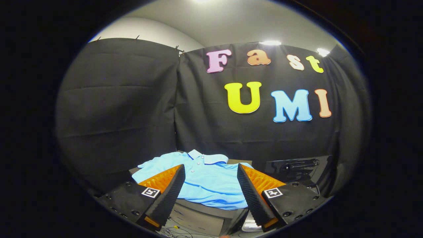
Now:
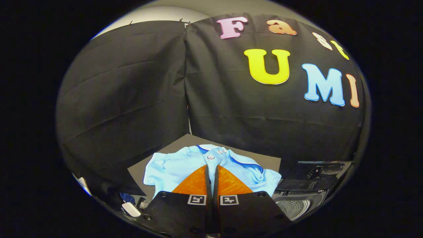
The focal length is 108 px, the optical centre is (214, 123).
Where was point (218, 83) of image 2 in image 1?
[202, 113]
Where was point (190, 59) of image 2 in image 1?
[180, 90]
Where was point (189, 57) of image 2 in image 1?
[179, 88]
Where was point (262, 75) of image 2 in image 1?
[238, 106]
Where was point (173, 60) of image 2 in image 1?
[166, 90]
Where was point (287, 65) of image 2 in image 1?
[258, 95]
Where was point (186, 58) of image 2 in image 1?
[177, 89]
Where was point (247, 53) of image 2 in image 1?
[227, 87]
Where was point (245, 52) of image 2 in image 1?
[225, 86]
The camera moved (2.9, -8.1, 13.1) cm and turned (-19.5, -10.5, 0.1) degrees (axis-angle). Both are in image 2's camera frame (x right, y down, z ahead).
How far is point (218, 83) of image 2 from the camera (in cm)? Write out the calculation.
In image 1: (202, 113)
Lens distortion: too large to triangulate
Depth by eye ≈ 73.6 cm
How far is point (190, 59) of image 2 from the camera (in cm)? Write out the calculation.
In image 1: (180, 90)
Lens distortion: too large to triangulate
Depth by eye ≈ 70.8 cm
